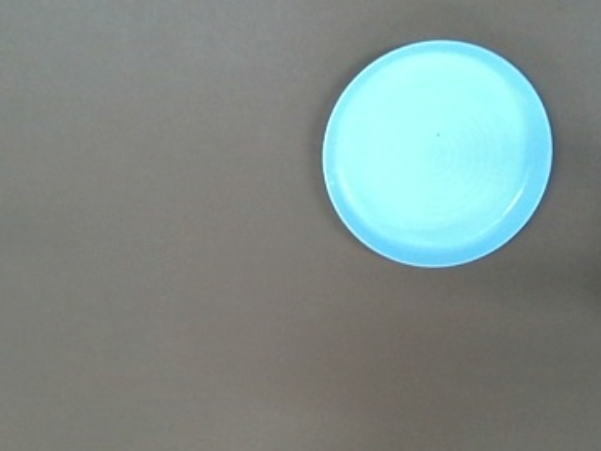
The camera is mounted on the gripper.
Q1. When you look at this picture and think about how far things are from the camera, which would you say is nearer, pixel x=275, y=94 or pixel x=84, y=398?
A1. pixel x=275, y=94

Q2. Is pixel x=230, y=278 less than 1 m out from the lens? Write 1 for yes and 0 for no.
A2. 1

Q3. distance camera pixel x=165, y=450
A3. roughly 0.639 m

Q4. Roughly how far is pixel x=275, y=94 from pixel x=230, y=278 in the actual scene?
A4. roughly 0.170 m

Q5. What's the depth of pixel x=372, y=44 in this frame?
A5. roughly 0.529 m

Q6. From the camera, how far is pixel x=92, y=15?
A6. roughly 0.547 m

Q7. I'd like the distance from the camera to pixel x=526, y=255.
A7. roughly 0.555 m

